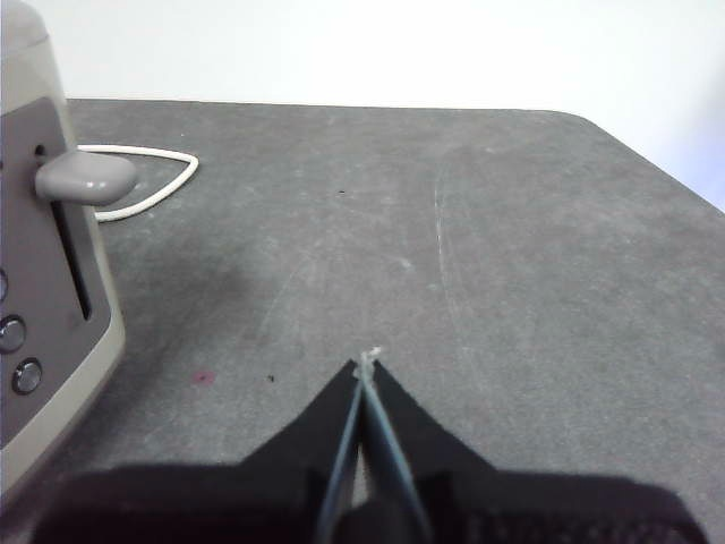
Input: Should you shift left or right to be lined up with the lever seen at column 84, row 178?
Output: left
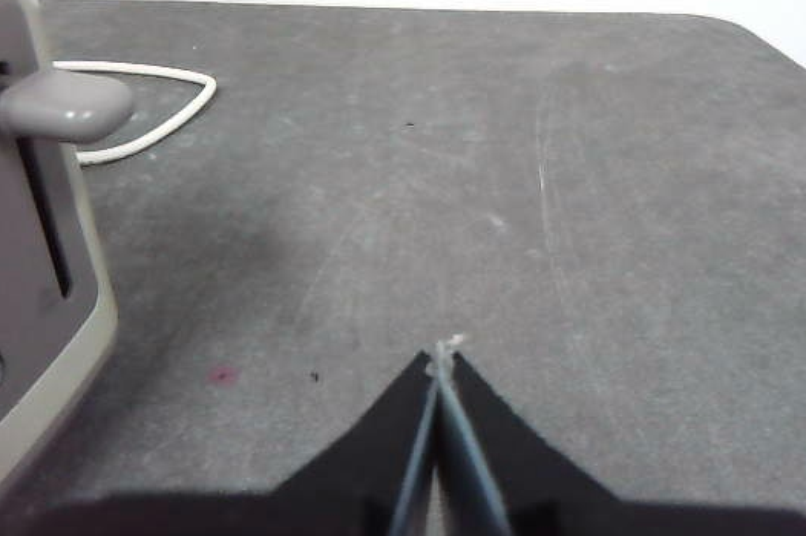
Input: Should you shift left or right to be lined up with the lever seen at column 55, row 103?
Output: left
